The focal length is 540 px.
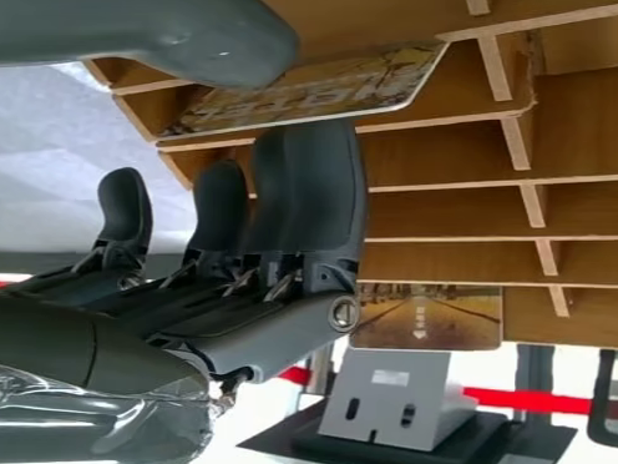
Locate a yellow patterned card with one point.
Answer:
(319, 89)

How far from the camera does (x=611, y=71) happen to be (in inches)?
6.51

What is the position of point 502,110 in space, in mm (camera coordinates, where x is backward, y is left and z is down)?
(-146, -52, -33)

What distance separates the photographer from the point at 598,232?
16.4cm

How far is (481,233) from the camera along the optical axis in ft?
0.59

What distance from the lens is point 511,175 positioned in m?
0.16

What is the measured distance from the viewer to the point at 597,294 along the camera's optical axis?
0.20 meters

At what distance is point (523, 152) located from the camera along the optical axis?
0.16 meters

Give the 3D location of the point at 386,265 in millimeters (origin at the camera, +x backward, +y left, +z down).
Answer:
(-209, -30, 13)

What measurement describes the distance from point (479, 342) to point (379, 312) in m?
0.04

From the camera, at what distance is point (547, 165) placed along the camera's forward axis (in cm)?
15.8

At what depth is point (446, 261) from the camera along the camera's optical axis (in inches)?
7.91
